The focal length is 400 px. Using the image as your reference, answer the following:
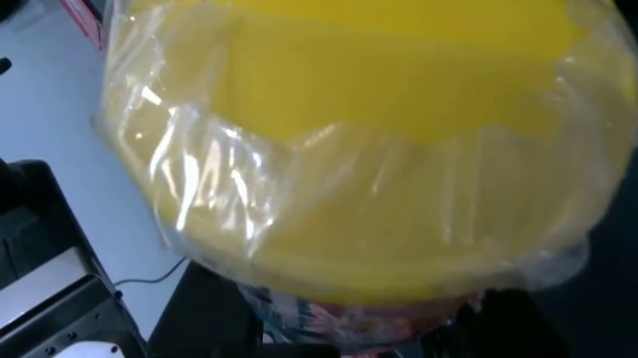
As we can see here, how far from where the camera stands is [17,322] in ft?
1.36

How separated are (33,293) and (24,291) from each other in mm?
11

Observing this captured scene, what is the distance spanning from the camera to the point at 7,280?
446mm

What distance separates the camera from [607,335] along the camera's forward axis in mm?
234

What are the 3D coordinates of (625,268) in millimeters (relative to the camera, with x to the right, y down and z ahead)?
(189, 55, 251)

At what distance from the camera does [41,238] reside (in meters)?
0.48

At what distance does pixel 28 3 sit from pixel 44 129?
118.5 centimetres

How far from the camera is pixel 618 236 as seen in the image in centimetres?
26.2

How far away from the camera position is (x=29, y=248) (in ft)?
1.55

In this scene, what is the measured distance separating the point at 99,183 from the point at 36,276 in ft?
3.93

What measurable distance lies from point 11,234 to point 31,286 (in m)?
0.09

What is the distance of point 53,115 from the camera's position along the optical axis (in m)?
1.75

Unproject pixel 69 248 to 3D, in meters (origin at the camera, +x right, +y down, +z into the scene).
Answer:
(-0.310, 0.087, 0.472)

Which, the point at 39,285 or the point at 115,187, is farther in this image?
the point at 115,187

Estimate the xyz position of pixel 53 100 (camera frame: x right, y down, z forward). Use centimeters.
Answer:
(-127.4, -37.6, 180.5)

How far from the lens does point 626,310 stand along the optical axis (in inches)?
9.42

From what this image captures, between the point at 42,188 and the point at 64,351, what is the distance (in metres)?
0.23

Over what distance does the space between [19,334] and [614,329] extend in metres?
0.54

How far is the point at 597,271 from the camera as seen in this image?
25.3 centimetres
